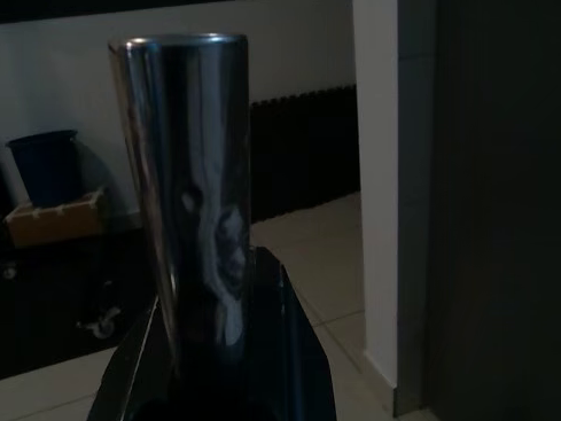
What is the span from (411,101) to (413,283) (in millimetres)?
381

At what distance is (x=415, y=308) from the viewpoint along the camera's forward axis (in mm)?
1003

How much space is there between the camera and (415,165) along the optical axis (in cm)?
87.4

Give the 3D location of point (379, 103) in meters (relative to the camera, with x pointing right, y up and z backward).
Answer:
(0.183, 0.199, -0.864)

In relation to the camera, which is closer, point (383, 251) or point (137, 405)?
point (137, 405)

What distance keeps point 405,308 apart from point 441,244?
168mm

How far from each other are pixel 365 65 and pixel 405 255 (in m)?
0.380

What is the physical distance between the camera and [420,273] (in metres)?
0.971

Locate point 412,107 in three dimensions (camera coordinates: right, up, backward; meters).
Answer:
(0.235, 0.185, -0.829)

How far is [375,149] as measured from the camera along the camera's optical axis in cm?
91.0

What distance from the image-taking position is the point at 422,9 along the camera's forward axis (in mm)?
768

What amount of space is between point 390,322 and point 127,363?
1.024 metres

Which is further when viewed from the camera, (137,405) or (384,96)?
(384,96)

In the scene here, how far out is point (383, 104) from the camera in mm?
850

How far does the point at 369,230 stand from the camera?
3.330 ft

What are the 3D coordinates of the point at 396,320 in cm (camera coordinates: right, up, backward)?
(24.9, -23.6, -100.5)

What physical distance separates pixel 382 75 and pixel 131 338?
825mm

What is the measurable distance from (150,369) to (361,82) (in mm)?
888

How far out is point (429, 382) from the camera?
1.089 meters

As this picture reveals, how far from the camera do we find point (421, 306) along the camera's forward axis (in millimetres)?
1008

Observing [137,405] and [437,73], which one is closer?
[137,405]
